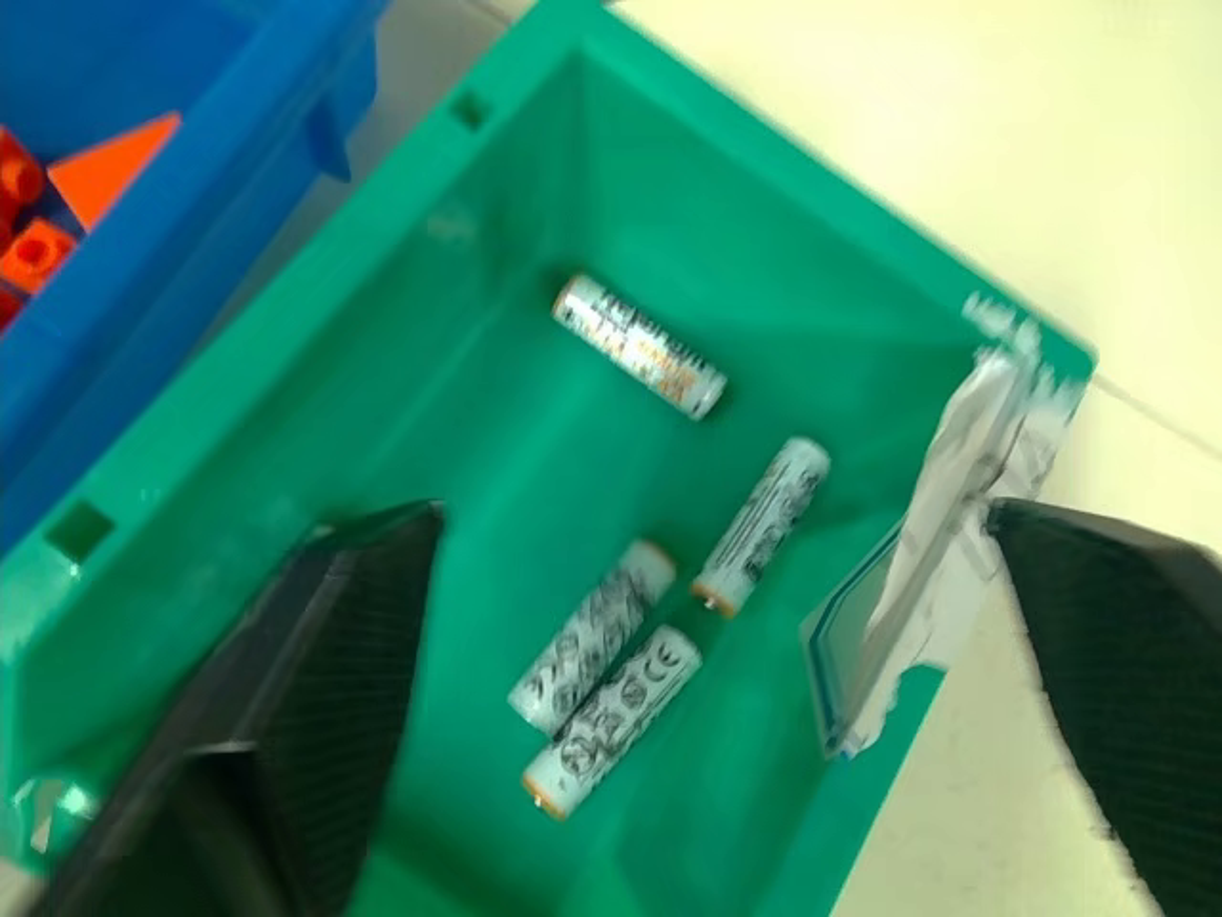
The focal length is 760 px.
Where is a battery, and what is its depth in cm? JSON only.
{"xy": [587, 306], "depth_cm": 21.1}
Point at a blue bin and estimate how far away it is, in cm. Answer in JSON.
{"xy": [270, 81], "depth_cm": 14.4}
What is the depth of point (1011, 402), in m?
0.138
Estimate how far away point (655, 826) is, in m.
0.184
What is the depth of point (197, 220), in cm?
13.9
